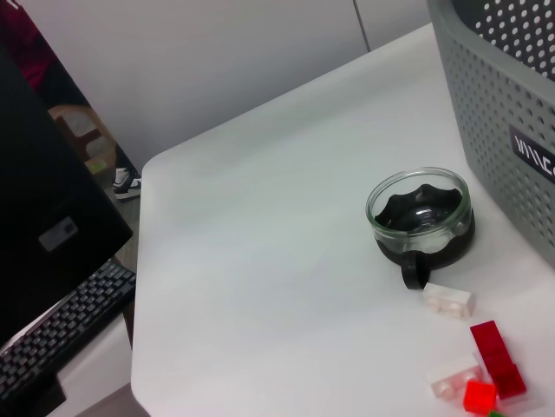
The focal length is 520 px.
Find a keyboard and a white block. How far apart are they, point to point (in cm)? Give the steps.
Keyboard: pixel (41, 352), depth ≈ 78.5 cm
White block: pixel (447, 378), depth ≈ 31.1 cm
Offset in the image plane ≈ 46.8 cm
Depth offset = 78.5 - 31.1 = 47.4 cm
Total distance = √(offset in the image plane² + depth offset²) = √(46.8² + 47.4²) = 66.6 cm
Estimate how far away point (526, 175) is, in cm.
31.9
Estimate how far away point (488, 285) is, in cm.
36.3
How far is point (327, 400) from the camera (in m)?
0.34
